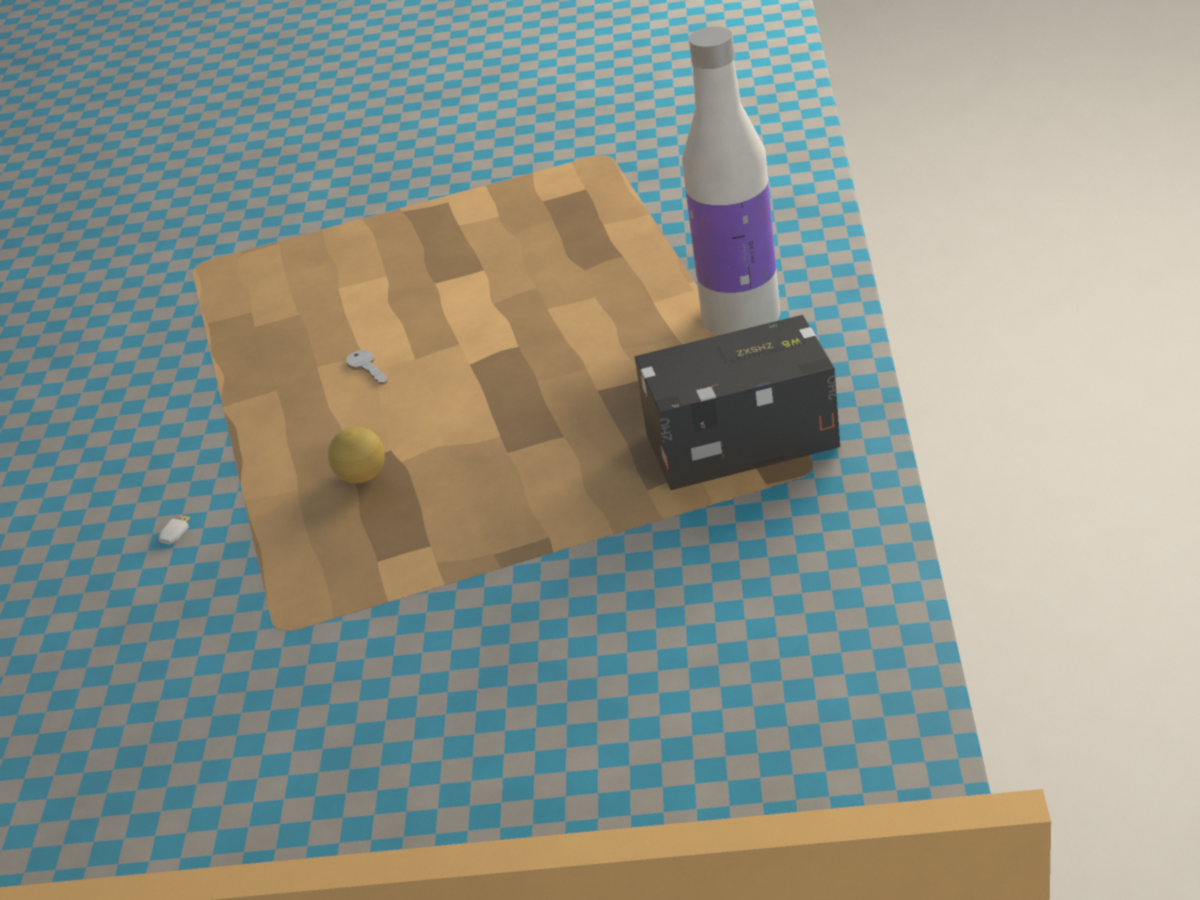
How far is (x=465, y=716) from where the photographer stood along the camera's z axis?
3.627 ft

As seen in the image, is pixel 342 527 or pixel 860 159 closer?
pixel 342 527

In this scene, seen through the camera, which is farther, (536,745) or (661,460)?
(661,460)

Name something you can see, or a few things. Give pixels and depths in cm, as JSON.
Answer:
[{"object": "key", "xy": [366, 364], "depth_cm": 141.1}, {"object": "ball", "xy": [356, 455], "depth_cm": 127.3}]

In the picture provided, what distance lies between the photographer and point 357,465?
127.5cm

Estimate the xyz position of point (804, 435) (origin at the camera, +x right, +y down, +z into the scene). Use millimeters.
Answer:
(138, -10, 1243)

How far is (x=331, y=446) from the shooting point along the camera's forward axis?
128.3 cm

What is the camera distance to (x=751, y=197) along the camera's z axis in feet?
4.290

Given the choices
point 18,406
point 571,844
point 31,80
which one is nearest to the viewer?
point 571,844

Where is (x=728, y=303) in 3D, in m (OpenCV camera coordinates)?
(0.095, -0.108, 1.359)

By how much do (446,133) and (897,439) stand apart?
629mm

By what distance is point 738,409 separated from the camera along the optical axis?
1.217m

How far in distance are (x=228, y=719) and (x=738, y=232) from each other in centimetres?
49.7

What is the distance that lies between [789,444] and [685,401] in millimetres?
86

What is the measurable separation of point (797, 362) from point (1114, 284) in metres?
1.451

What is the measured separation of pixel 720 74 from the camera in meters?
1.261

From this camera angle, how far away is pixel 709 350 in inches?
49.16

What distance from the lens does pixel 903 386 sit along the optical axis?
2.427 metres
